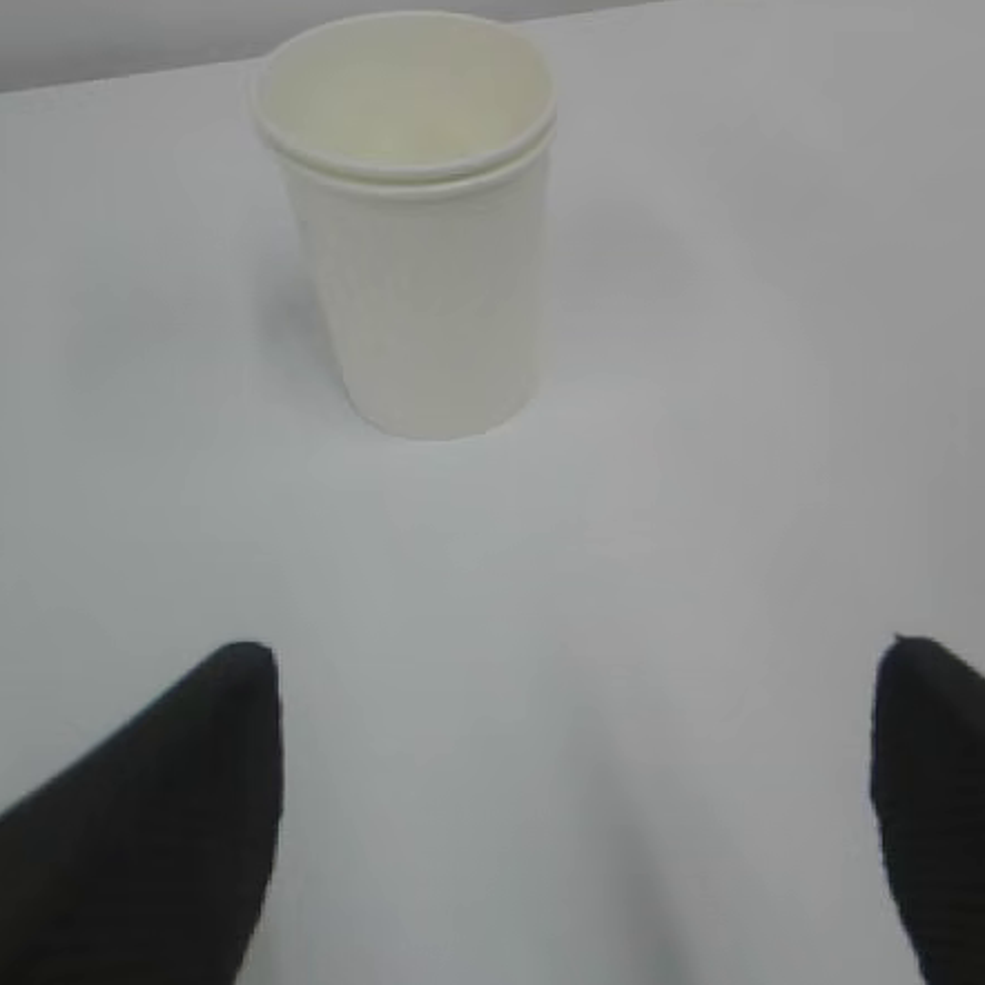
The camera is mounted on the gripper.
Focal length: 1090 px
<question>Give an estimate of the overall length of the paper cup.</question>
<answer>about 10.4 centimeters</answer>
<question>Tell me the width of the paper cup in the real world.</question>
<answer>about 5.8 centimeters</answer>
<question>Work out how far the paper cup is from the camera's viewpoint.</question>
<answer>about 23.3 centimeters</answer>
